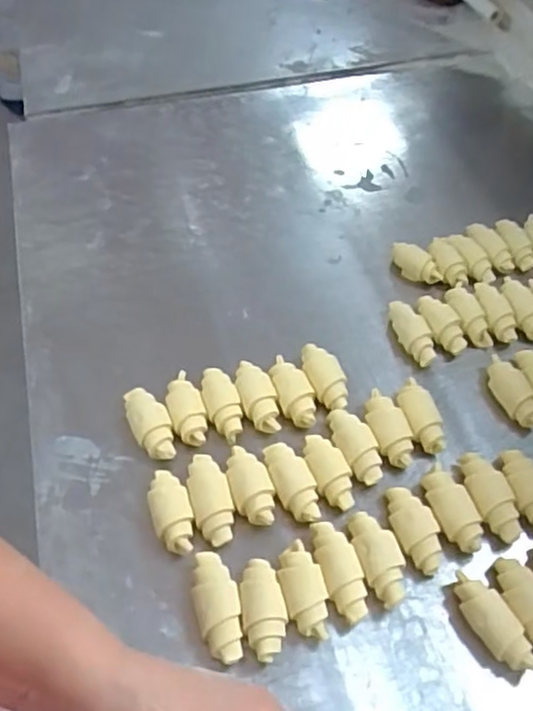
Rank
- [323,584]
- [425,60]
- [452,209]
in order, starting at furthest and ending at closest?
[425,60] → [452,209] → [323,584]

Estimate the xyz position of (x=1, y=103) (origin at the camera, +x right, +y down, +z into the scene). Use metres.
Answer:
(-0.920, -0.876, 2.273)

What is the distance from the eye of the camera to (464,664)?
1.673 ft

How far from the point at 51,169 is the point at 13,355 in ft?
3.214

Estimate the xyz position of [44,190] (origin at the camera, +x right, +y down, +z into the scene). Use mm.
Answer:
(-287, -214, 848)

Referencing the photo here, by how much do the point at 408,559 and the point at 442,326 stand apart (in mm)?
251

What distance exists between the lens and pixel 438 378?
0.666 m

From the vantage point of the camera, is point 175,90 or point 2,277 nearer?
point 175,90

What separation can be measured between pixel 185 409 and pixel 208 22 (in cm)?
75.3

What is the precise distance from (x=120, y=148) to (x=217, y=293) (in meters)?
0.312

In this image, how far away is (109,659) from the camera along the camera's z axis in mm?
299

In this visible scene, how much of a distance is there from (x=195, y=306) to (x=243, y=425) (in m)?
0.172

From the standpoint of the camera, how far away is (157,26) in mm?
1064

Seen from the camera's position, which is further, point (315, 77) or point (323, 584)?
point (315, 77)

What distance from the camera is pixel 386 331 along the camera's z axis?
0.704 m

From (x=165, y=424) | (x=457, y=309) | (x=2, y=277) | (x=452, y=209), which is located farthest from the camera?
(x=2, y=277)

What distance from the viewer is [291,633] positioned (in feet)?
1.694

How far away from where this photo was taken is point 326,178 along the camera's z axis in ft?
2.805

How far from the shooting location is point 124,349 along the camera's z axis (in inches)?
27.65

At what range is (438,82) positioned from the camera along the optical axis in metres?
1.002

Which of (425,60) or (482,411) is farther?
(425,60)

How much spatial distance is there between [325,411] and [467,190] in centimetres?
40.6

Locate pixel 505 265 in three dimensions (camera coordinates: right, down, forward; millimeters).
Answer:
(279, -106, 742)
